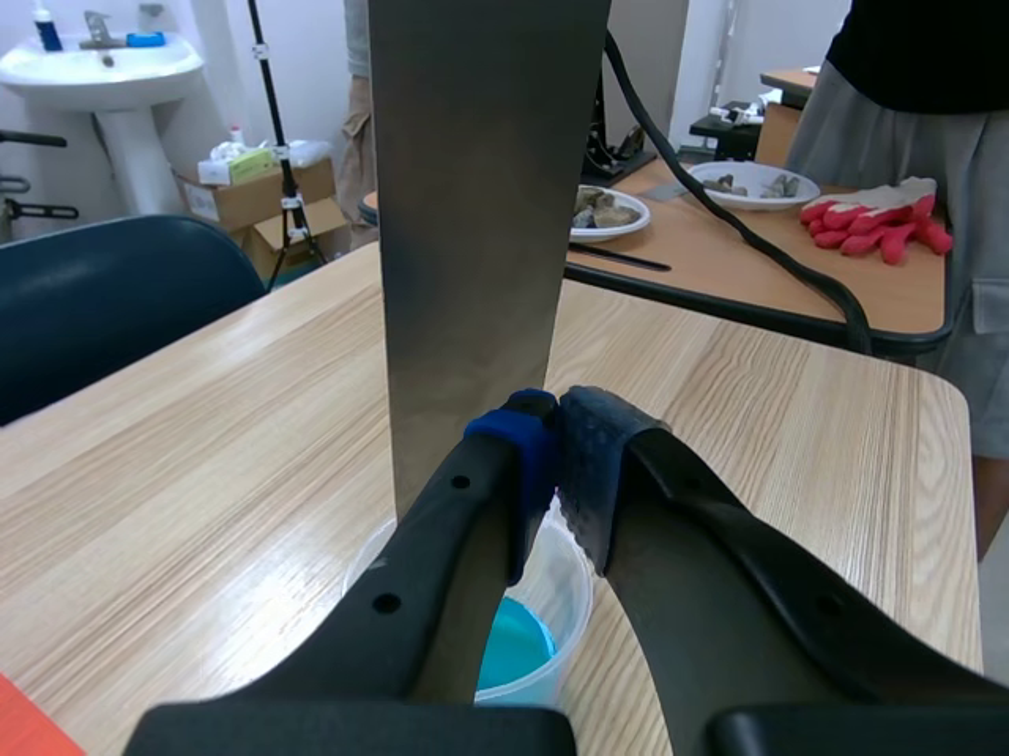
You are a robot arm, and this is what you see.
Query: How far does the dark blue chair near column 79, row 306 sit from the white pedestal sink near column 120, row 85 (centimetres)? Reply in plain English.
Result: I'd say 180.3 cm.
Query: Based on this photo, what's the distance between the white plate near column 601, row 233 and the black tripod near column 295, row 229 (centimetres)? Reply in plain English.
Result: I'd say 151.8 cm.
